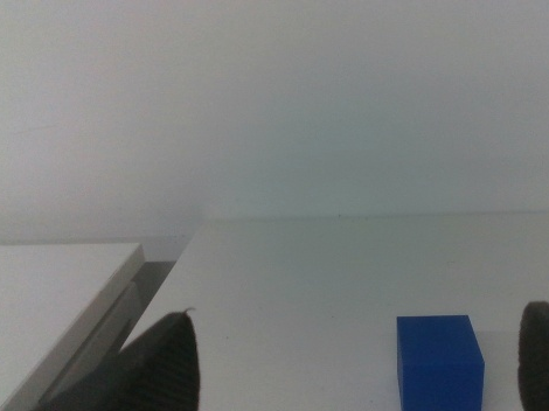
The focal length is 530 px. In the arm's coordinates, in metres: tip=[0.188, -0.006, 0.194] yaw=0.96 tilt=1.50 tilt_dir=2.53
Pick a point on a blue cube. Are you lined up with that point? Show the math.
Blue cube: at (439, 367)
Spot straight below the gripper: below the image
Offset right in the image: about 0.054 m
Offset up in the image: about 0.151 m
Image right, in the arm's axes = (cos(yaw), sin(yaw)) = (cos(0.96), sin(0.96)) = (0.574, 0.819)
Image up, in the arm's axes = (-sin(yaw), cos(yaw)) = (-0.819, 0.574)
Move = offset right * image right + offset up * image up = 0.054 * (0.574, 0.819) + 0.151 * (-0.819, 0.574) = (-0.093, 0.131) m
Goal = tip + move = (0.188, -0.006) + (-0.093, 0.131) = (0.095, 0.125) m
Length of the move = sqrt((-0.093)^2 + 0.131^2) = 0.161 m
Lined up (within 0.02 m)? 0.161 >= 0.02, so no
